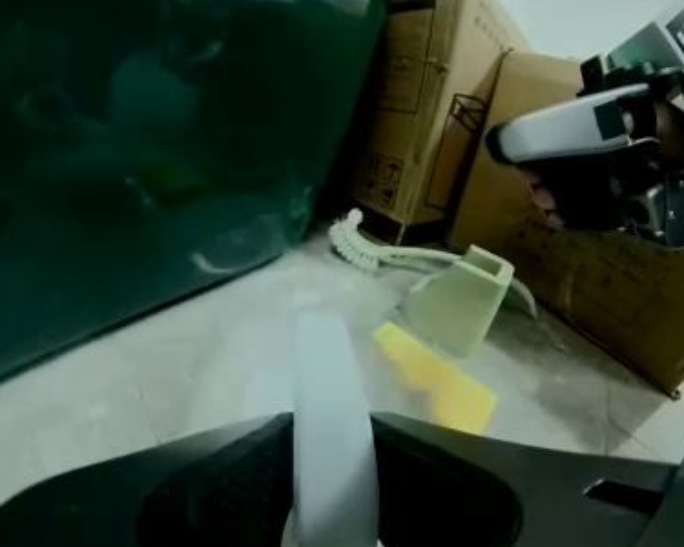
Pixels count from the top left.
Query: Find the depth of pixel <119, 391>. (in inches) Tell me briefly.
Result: From the viewpoint of this photo, pixel <119, 391> is 7.5 inches away.
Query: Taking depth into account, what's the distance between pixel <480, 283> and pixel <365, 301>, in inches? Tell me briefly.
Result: Pixel <365, 301> lies at a distance from pixel <480, 283> of about 6.3 inches.
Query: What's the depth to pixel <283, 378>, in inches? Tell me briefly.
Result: Along the camera's viewing axis, pixel <283, 378> is 9.9 inches out.
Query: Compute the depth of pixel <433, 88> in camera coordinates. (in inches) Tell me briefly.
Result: Pixel <433, 88> sits 15.8 inches from the camera.
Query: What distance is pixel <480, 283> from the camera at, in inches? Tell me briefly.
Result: Pixel <480, 283> sits 11.3 inches from the camera.
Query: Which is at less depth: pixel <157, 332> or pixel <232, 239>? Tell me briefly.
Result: Of pixel <157, 332> and pixel <232, 239>, the shallower in depth is pixel <157, 332>.
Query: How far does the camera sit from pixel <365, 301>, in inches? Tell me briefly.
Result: Relative to the camera, pixel <365, 301> sits at a depth of 15.3 inches.
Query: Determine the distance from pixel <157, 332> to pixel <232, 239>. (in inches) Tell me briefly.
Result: The segment joining pixel <157, 332> and pixel <232, 239> has a length of 5.5 inches.
